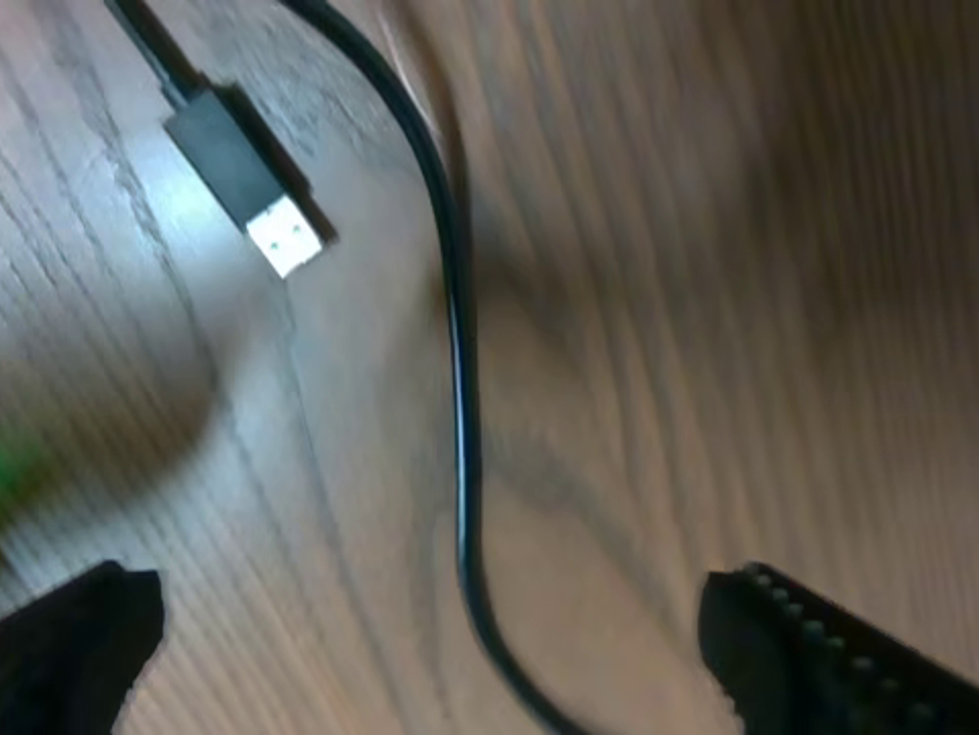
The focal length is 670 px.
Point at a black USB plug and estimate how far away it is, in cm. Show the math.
Location: (219, 133)
Edges: (182, 149), (244, 103)
Size in the image = sqrt((244 - 182)**2 + (149 - 103)**2) = 77 px
True size ~ 1.6 cm
Depth = focal length * true size / size in the image = 670 * 1.6 / 77 = 13.9 cm
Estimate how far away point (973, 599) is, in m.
0.172
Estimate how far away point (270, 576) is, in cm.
17.9
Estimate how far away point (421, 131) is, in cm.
13.8
